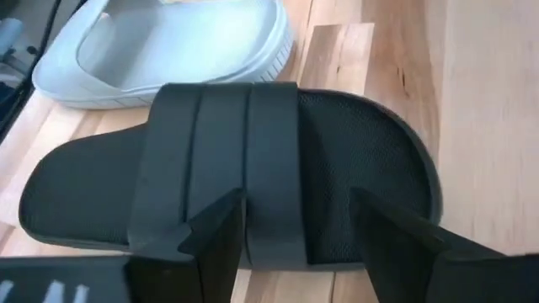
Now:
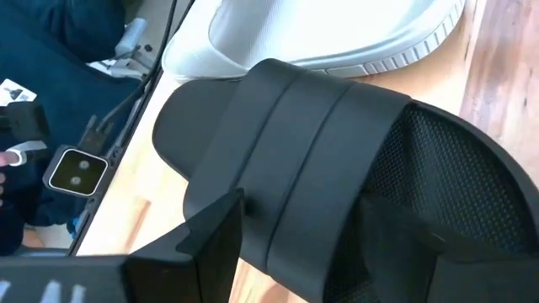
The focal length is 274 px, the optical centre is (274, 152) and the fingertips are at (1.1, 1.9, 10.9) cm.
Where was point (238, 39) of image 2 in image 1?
[114, 64]
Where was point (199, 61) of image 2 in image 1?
[72, 82]
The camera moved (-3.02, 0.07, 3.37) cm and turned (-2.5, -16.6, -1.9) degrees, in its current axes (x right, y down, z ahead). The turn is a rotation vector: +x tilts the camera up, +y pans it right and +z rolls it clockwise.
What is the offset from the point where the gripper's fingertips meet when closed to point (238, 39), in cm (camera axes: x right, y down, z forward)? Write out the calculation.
Same point in image 1: (114, 64)
Lens distortion: small, but the point shifts too little to triangulate reliably
Estimated depth ~ 19.3 cm
Right of the camera = (x - centre x) * depth / focal length = (238 - 274) * 19.3 / 274 = -2.5 cm
Down from the camera = (y - centre y) * depth / focal length = (39 - 152) * 19.3 / 274 = -8.0 cm
Offset = (right, down, depth) - fingertips = (-2.5, -8.0, 19.3) - (1.1, 1.9, 10.9) = (-3.6, -9.9, 8.4) cm
Between the fingers? no
